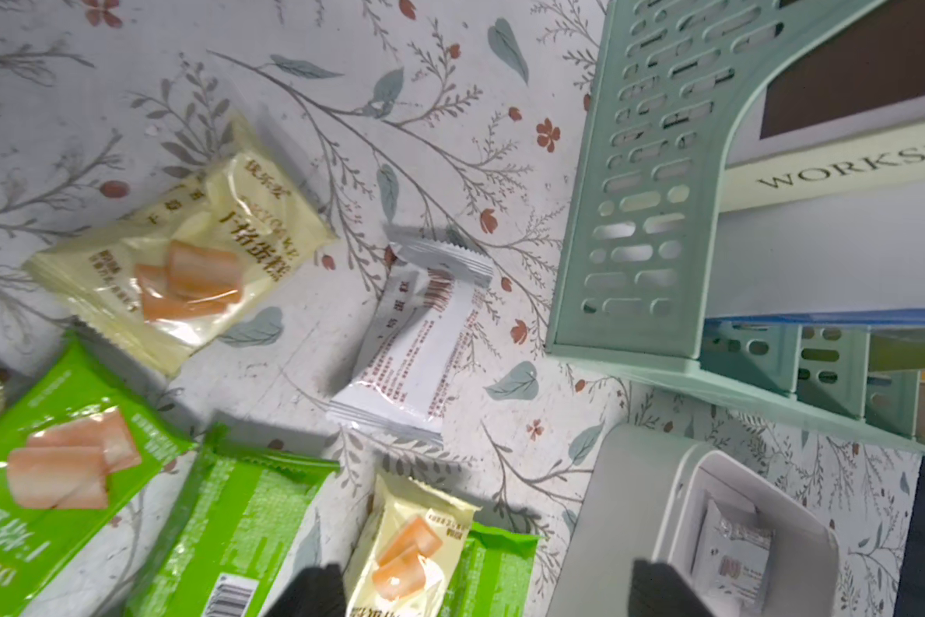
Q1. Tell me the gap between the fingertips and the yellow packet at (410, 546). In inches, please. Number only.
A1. 5.3

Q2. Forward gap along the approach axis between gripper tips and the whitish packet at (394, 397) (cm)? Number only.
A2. 11.2

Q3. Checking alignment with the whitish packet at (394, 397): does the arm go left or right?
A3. left

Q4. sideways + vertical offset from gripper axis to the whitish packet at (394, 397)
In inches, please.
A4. left: 1.4 and down: 1.7

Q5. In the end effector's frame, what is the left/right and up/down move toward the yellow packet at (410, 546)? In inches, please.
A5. left: 1.1 and down: 3.8

